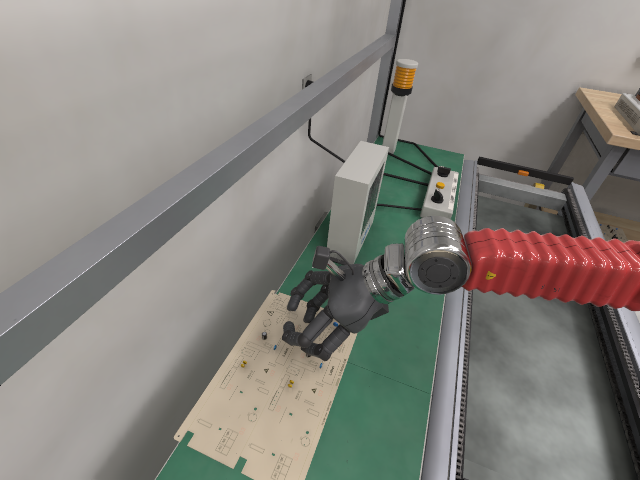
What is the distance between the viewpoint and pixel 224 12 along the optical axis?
53.5 centimetres

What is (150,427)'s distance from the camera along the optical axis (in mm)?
680

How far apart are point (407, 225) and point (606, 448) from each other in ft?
1.696

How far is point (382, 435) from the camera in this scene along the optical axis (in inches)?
17.94

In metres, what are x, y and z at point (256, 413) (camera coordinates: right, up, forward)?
(-0.086, -0.235, 0.464)

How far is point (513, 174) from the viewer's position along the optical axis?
81.73 inches

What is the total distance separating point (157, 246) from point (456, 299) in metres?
0.562

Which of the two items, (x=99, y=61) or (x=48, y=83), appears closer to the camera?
(x=48, y=83)

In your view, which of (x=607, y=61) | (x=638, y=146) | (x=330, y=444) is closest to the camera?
(x=330, y=444)

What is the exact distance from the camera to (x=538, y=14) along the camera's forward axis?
5.287ft

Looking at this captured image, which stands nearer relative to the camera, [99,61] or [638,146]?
[99,61]

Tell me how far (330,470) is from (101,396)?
365 millimetres

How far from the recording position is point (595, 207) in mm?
2018

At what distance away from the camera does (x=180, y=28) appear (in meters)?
0.463

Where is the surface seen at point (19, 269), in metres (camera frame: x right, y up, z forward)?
(-0.312, -0.031, 0.356)

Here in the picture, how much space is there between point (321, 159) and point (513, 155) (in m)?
1.388

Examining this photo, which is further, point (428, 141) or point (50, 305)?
point (428, 141)

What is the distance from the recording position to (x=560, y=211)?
1074 millimetres

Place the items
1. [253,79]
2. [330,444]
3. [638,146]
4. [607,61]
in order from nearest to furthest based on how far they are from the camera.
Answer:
1. [330,444]
2. [253,79]
3. [638,146]
4. [607,61]

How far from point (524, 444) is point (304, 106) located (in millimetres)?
624

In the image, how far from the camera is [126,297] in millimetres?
514

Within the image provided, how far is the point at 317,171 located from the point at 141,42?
2.769 ft

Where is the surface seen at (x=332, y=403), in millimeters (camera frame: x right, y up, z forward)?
(18, -230, 483)
